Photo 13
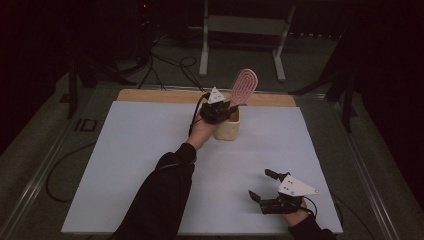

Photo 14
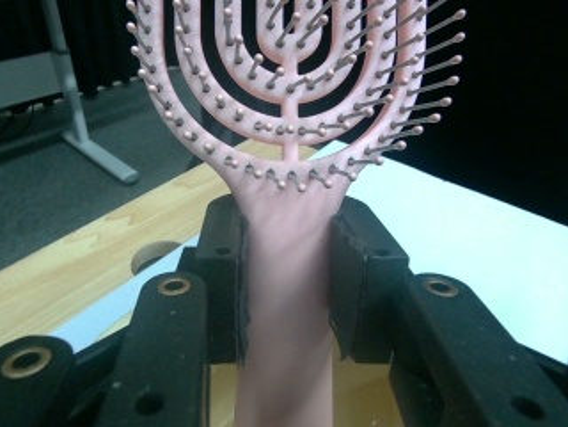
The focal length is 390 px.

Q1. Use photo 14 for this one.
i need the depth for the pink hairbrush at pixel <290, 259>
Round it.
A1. Looking through the camera, the pink hairbrush at pixel <290, 259> is about 9 cm away.

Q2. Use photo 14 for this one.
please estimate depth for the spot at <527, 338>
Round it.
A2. Relative to the camera, the spot at <527, 338> sits at a depth of 26 cm.

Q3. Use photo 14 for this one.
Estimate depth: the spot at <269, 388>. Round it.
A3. In camera coordinates, the spot at <269, 388> has a depth of 10 cm.

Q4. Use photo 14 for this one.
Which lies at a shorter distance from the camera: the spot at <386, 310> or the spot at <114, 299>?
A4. In the depth comparison of the spot at <386, 310> and the spot at <114, 299>, the closer one is the spot at <386, 310>.

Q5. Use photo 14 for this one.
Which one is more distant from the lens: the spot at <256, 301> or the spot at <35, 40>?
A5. When the spot at <256, 301> and the spot at <35, 40> are compared by camera distance, the farther is the spot at <35, 40>.

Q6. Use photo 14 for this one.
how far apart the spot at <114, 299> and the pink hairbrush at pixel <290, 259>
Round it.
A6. In the real scene, the spot at <114, 299> and the pink hairbrush at pixel <290, 259> are separated by 20 cm, point to point.

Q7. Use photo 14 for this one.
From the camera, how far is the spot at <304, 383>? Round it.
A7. The scene depth at the spot at <304, 383> is 10 cm.

